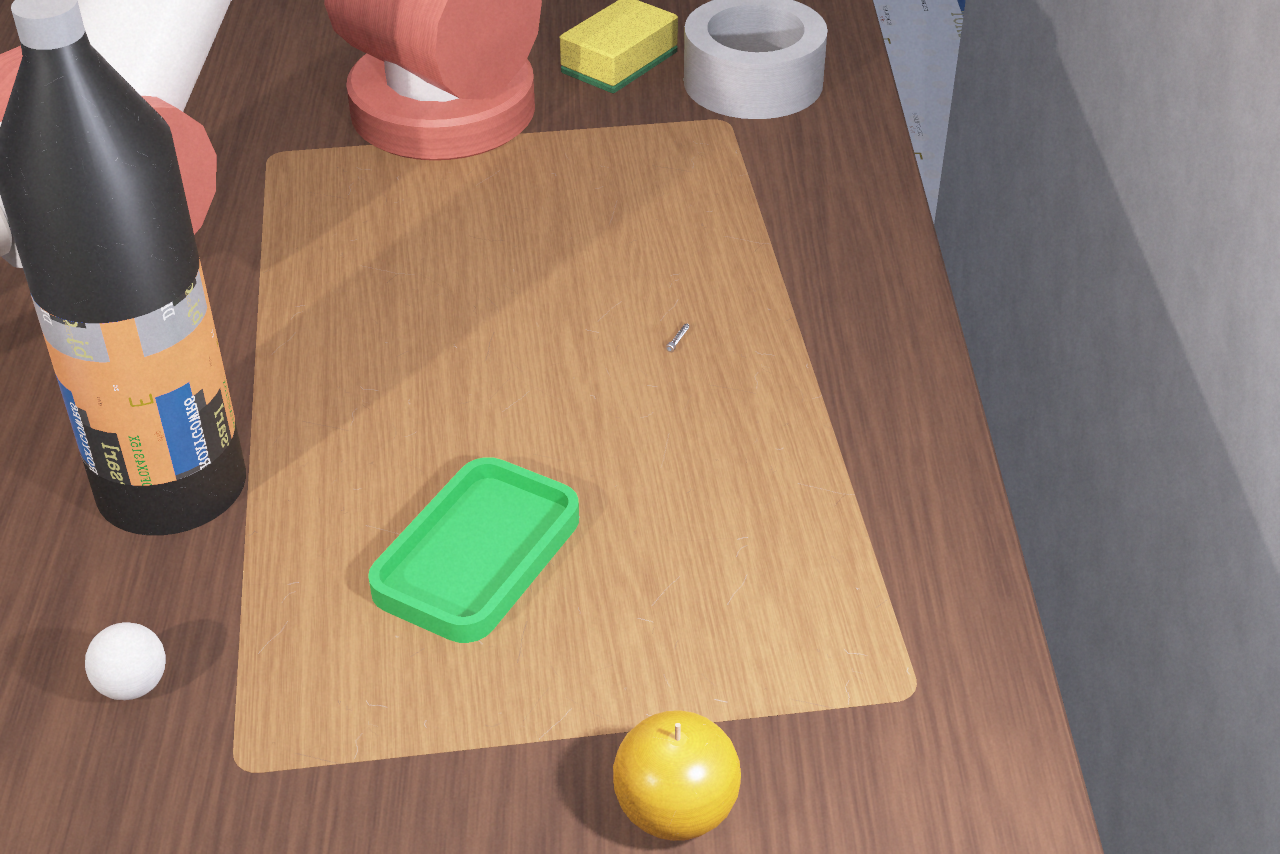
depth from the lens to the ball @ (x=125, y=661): 0.838 metres.
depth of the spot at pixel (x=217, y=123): 1.283 metres.
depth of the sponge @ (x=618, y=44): 1.305 metres.
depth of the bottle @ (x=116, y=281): 0.835 metres.
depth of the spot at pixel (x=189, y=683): 0.872 metres.
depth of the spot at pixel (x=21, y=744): 0.842 metres.
